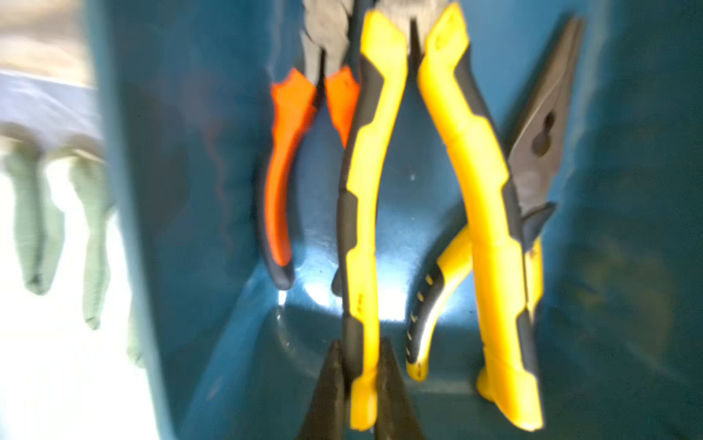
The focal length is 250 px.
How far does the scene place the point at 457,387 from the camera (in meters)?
0.134

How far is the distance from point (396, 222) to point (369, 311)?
55 mm

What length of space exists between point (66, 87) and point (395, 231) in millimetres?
176

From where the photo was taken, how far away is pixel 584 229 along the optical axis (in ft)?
0.362

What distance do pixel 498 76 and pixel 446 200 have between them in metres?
0.053

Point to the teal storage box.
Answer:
[171,191]

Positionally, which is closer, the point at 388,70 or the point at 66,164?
the point at 388,70

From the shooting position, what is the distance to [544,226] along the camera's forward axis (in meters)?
0.117

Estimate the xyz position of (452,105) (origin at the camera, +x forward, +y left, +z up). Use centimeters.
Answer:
(7.2, -2.9, 2.9)

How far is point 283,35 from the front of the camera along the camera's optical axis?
0.337ft

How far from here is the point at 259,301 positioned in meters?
0.119

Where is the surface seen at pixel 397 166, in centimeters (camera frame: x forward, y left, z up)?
(11.4, -2.0, 2.0)

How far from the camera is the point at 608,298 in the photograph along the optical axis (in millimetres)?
101

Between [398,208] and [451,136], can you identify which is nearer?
[451,136]

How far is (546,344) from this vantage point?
125 millimetres

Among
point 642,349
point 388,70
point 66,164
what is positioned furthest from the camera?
point 66,164

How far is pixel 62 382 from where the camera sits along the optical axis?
15.4cm

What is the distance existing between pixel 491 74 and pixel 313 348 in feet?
0.503

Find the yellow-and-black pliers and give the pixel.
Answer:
(364,191)
